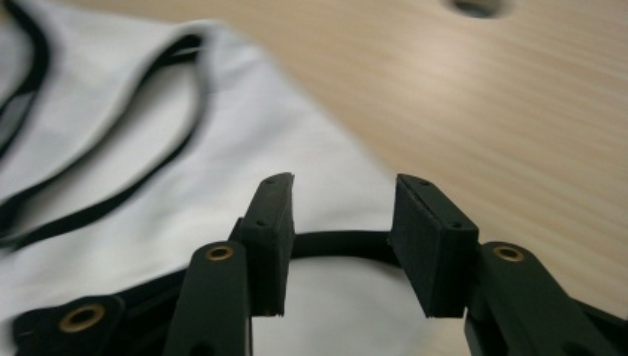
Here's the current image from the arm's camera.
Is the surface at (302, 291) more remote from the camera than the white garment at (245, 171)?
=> no
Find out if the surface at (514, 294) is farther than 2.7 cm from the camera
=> yes
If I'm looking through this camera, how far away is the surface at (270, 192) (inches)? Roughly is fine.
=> 4 in
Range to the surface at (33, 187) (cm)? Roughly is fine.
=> 17 cm
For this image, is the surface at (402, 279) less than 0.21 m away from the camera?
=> yes
